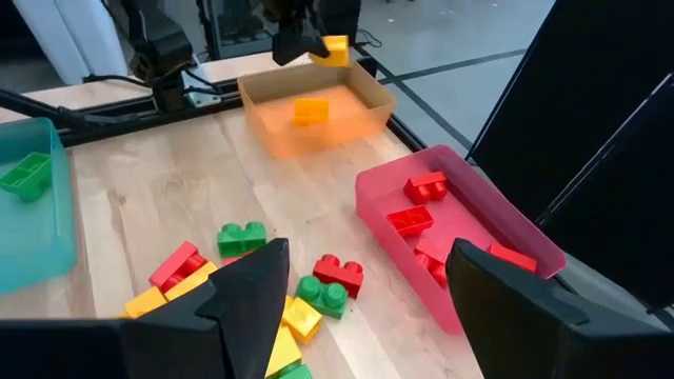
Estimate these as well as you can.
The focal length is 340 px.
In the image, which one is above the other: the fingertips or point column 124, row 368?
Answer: The fingertips appear above point column 124, row 368 in the image.
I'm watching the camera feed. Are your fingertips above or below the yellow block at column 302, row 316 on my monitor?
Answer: The fingertips appear above the yellow block at column 302, row 316 in the image.
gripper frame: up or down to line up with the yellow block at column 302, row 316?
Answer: The gripper should go down.
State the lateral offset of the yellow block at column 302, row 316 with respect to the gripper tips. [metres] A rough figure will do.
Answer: My estimate is 0.05 metres left.
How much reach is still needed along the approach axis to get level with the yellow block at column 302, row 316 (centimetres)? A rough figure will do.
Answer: Roughly 22 centimetres ahead of the tips.
